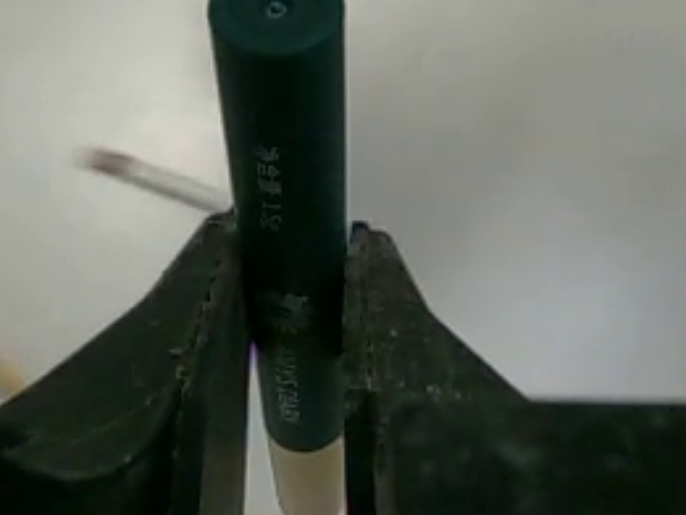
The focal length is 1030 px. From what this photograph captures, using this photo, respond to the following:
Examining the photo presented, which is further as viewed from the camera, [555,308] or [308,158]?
[555,308]

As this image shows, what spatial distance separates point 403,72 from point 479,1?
0.05 meters

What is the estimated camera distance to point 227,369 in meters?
0.11

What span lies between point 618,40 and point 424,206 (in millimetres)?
115

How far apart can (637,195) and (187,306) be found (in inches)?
13.68

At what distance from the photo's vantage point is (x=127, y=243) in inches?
14.52

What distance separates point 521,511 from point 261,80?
6.9 cm

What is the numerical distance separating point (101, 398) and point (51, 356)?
0.28 meters

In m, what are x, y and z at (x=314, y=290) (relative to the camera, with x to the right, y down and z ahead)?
(-0.003, 0.004, 0.124)

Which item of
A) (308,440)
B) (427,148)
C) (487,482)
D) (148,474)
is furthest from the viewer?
(427,148)

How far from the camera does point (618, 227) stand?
42.5 centimetres

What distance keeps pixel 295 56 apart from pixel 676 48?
1.244ft

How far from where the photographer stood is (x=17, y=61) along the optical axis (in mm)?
359

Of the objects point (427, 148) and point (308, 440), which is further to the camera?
point (427, 148)

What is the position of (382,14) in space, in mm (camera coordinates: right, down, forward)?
(16, -96, 398)

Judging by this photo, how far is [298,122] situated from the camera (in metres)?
0.10

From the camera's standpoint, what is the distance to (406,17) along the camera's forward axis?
1.315 feet

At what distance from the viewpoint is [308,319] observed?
0.425 feet

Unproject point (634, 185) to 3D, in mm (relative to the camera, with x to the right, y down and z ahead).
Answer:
(122, -30, 427)

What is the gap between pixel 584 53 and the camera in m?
0.42

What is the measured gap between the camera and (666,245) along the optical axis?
431mm

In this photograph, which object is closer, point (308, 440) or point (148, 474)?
point (148, 474)

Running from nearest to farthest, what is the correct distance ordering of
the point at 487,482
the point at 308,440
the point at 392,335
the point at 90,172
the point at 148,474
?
the point at 487,482
the point at 148,474
the point at 392,335
the point at 308,440
the point at 90,172
